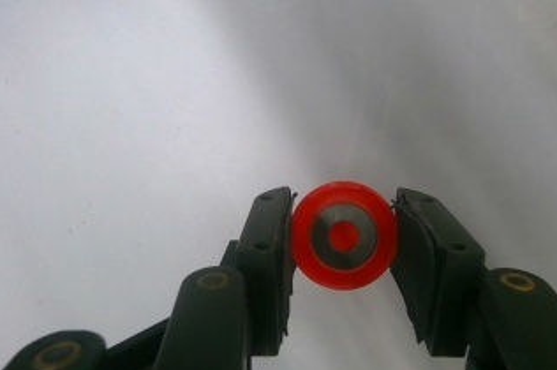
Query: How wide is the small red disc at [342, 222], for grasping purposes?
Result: 0.025 metres, roughly.
